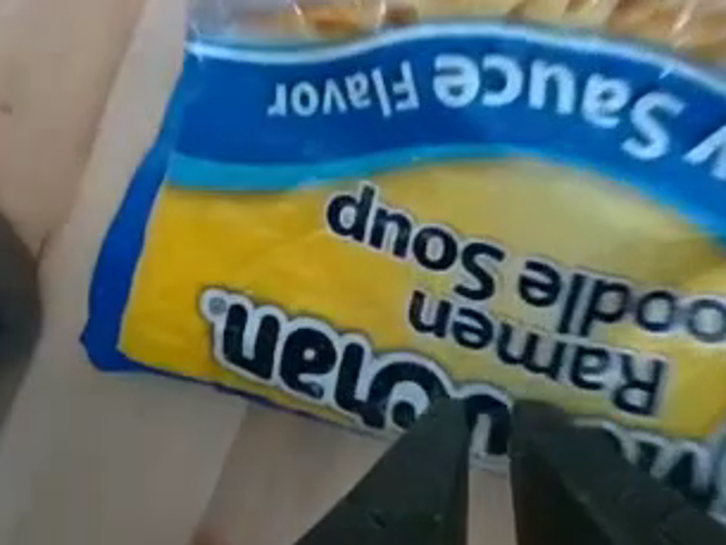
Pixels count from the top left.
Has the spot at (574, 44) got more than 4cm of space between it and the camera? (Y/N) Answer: Y.
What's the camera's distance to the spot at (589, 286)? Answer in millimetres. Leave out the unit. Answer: 101
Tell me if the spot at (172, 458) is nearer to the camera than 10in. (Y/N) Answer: Y.
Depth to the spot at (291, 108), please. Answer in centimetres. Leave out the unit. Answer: 11.0
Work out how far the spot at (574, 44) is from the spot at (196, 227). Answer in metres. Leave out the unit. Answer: 0.061
